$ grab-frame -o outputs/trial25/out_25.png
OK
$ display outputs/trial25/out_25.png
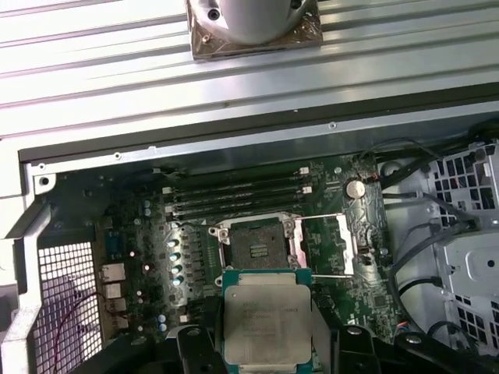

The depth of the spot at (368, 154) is 34.1 centimetres.
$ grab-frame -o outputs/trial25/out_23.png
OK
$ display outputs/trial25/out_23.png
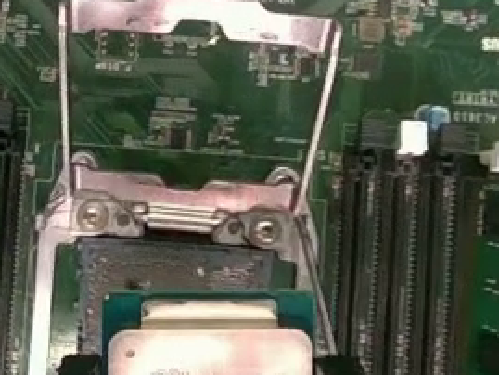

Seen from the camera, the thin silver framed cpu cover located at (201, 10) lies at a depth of 19.8 centimetres.
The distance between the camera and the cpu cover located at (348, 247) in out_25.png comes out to 28.9 centimetres.
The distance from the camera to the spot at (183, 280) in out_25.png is 33.5 centimetres.
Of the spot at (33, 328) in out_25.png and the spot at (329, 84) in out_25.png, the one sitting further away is the spot at (329, 84) in out_25.png.
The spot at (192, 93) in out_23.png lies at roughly 20.2 centimetres from the camera.
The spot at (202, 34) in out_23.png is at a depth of 20.1 centimetres.
